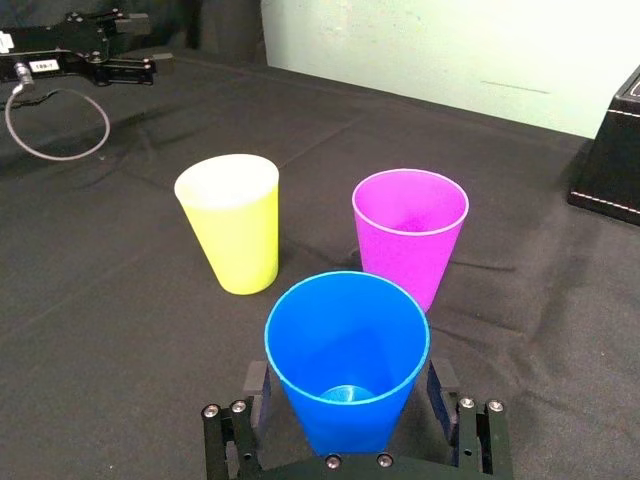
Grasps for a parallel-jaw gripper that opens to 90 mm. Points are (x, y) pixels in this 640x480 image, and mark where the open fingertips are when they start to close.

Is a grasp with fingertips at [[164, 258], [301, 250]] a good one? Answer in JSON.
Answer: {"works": false, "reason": "slips"}

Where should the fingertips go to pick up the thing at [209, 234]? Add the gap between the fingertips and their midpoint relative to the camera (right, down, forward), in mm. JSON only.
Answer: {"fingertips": [[170, 231], [298, 205]], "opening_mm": 85, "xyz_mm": [-58, -19, 261]}

